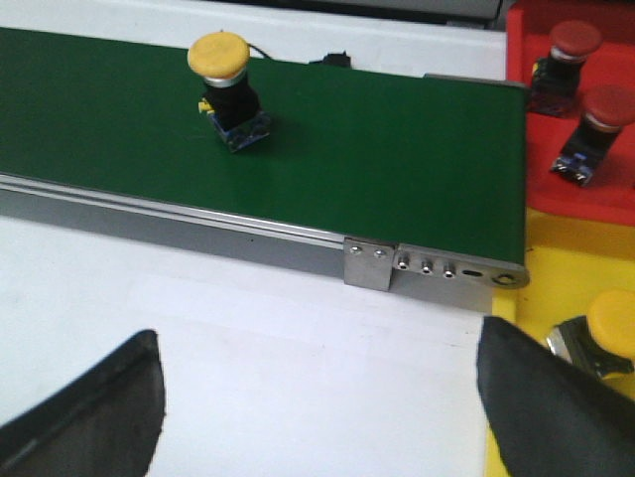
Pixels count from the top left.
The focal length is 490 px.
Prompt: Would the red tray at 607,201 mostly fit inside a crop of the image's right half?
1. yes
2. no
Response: 1

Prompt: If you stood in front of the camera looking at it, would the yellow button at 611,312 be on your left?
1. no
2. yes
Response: 2

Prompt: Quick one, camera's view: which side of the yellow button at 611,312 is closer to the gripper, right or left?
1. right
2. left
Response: 2

